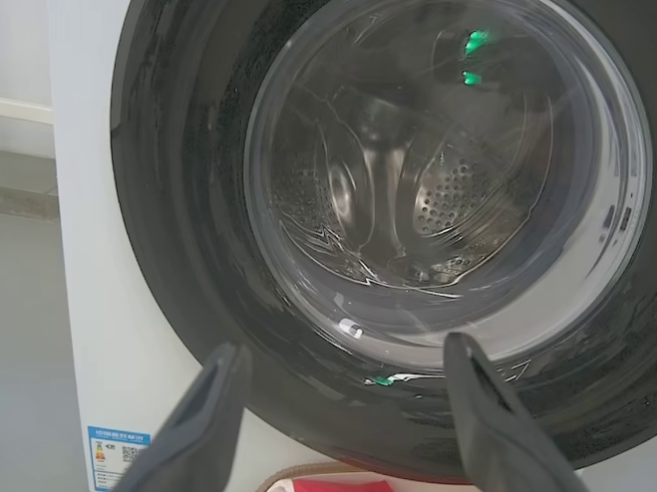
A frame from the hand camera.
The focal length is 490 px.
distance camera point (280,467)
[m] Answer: 0.515 metres
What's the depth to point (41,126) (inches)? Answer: 44.4 inches
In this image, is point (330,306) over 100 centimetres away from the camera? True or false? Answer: false
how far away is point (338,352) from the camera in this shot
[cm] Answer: 43.4 centimetres
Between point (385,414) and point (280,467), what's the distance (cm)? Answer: 16.2 centimetres
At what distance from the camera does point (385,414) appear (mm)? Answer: 424 millimetres
